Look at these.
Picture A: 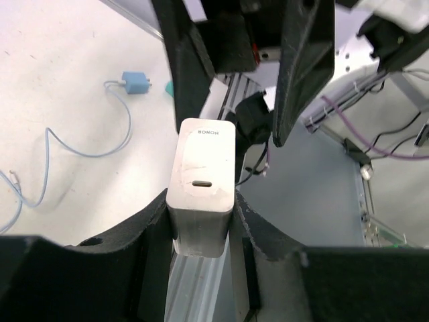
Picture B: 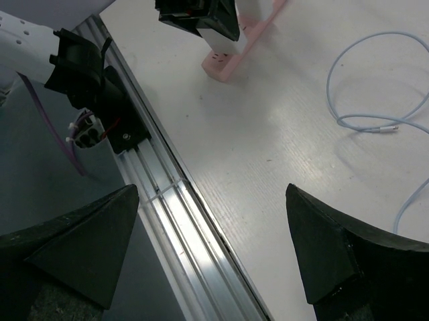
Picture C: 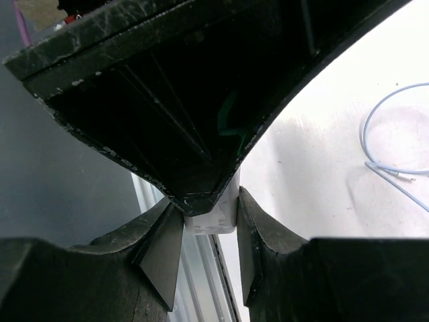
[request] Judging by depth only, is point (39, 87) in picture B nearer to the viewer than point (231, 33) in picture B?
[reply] Nope
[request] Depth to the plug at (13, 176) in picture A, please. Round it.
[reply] 36 centimetres
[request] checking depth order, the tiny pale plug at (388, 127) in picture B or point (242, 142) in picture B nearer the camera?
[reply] The tiny pale plug at (388, 127) in picture B
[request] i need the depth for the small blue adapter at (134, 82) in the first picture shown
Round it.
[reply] 53 centimetres
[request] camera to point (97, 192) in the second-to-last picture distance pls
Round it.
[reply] 45 centimetres
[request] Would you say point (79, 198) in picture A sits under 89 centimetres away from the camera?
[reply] Yep
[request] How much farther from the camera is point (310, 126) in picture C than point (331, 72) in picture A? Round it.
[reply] 17 centimetres
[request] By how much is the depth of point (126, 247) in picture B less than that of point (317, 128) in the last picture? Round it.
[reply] 22 centimetres
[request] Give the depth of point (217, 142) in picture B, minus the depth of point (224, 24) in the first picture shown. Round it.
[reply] 22 centimetres
